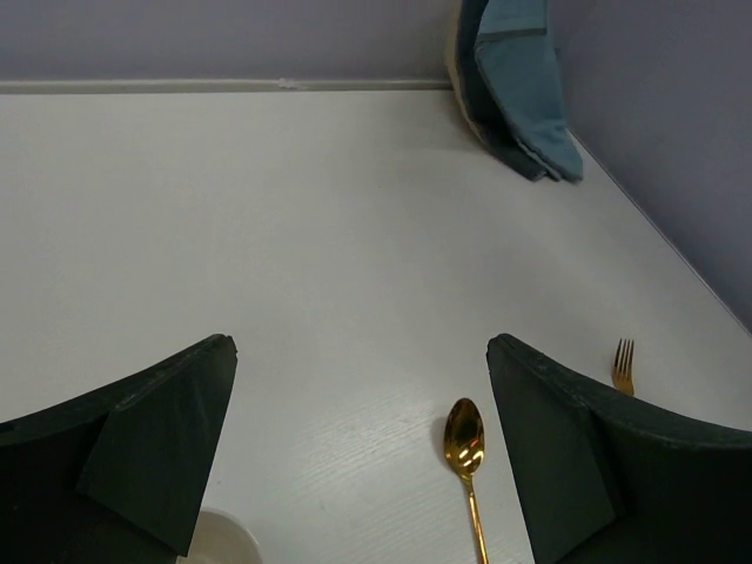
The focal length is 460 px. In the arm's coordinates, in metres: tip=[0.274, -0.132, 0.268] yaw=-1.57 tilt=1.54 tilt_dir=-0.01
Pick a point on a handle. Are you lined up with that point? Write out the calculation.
Handle: pixel (468, 482)
Spot straight below the gripper: (269, 507)
Offset right in the image ≈ 0.169 m
Offset up in the image ≈ 0.030 m
Image right, in the arm's axes = (cos(yaw), sin(yaw)) = (cos(-1.57), sin(-1.57)) = (0.001, -1.000)
Image up, in the arm's axes = (-sin(yaw), cos(yaw)) = (1.000, 0.001)
Move = offset right × image right + offset up × image up = 0.169 × (0.001, -1.000) + 0.030 × (1.000, 0.001) = (0.030, -0.169) m
New position = tip + move = (0.274, -0.132) + (0.030, -0.169) = (0.304, -0.301) m
Distance to move = √(0.030² + (-0.169)²) = 0.172 m
Lined up (within 0.02 m)? 0.172 ≥ 0.02, so no
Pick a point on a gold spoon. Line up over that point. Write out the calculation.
Gold spoon: pixel (463, 435)
Spot straight below the gripper: (269, 507)
Offset right in the image ≈ 0.162 m
Offset up in the image ≈ 0.067 m
Image right, in the arm's axes = (cos(yaw), sin(yaw)) = (cos(-1.57), sin(-1.57)) = (0.001, -1.000)
Image up, in the arm's axes = (-sin(yaw), cos(yaw)) = (1.000, 0.001)
Move = offset right × image right + offset up × image up = 0.162 × (0.001, -1.000) + 0.067 × (1.000, 0.001) = (0.067, -0.162) m
New position = tip + move = (0.274, -0.132) + (0.067, -0.162) = (0.341, -0.294) m
Distance to move = √(0.067² + (-0.162)²) = 0.175 m
Lined up before moving (within 0.02 m)? 0.175 ≥ 0.02, so no
